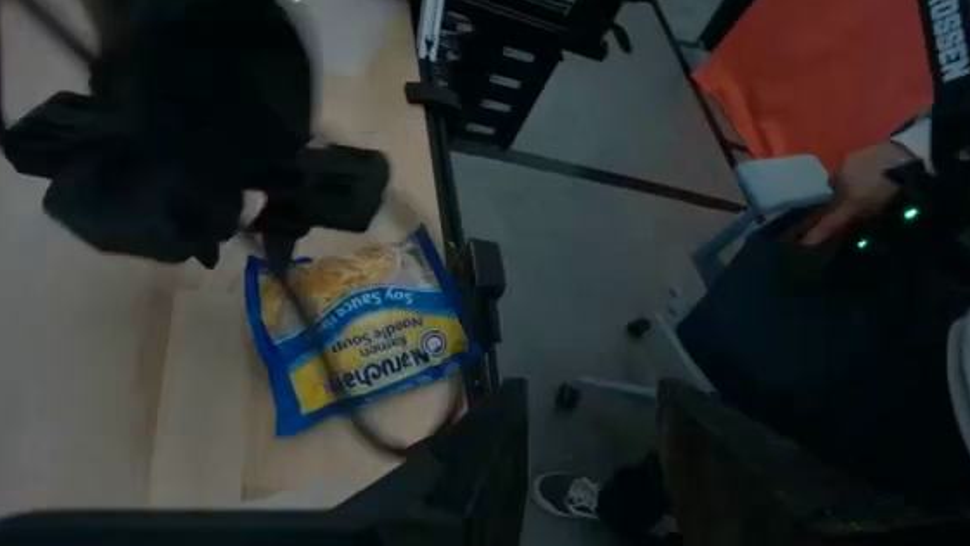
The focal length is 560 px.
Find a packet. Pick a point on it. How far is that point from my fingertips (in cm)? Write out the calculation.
Where the fingertips would meet: pixel (600, 407), depth: about 11.0 cm
Packet: pixel (377, 292), depth: about 40.5 cm
Forward = object depth - fingertip depth = 40.5 - 11.0 = 29.5 cm
Right of the fingertips: about -13.3 cm
Down from the fingertips: about -3.1 cm
Total distance = sqrt(forward^2 + right^2 + down^2) = sqrt(29.5^2 + (-13.3)^2 + (-3.1)^2) = 32.5 cm
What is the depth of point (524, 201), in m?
1.932
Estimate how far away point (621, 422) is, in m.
1.623
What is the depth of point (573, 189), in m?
2.089
